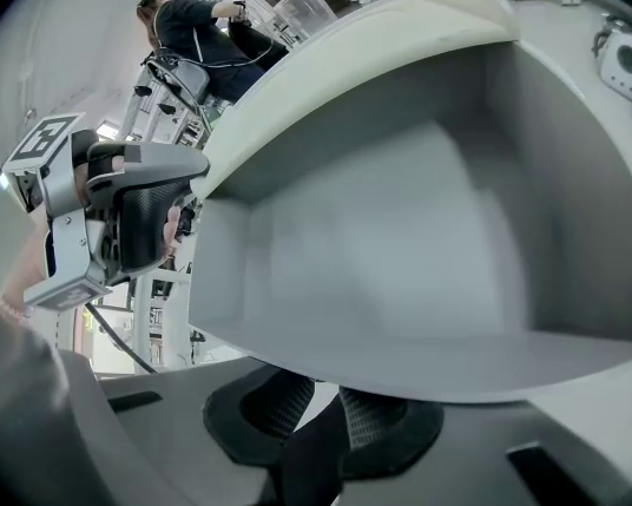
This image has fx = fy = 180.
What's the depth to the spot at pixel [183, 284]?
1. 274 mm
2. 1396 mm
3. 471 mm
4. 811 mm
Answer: 4.
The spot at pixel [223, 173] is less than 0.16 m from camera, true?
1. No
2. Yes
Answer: 2.
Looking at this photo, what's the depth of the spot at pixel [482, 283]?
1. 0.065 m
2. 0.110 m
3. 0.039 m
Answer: 1.
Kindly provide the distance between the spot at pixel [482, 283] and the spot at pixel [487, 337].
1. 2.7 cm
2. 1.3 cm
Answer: 1.
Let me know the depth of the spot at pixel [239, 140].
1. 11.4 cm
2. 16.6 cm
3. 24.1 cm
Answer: 1.
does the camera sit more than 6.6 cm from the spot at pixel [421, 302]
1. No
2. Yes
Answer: 2.
